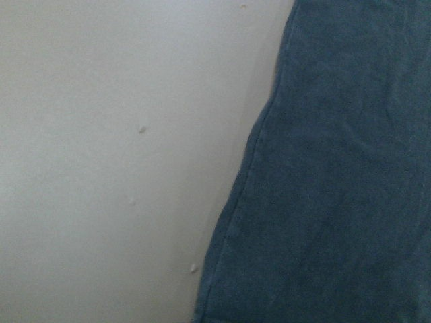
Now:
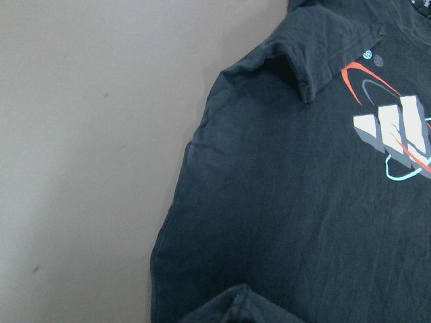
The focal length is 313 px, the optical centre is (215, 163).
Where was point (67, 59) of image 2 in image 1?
out of view
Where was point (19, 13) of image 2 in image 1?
out of view
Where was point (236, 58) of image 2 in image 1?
out of view
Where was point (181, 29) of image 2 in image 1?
out of view
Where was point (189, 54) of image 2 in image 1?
out of view
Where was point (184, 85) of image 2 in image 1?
out of view
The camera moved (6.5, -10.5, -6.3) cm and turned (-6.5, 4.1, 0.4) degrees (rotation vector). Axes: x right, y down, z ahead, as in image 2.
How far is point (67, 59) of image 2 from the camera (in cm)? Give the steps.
In image 1: out of view, so can't triangulate
Estimated depth ≈ 28.9 cm
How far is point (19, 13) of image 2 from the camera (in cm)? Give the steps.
In image 1: out of view, so can't triangulate
Estimated depth ≈ 28.4 cm
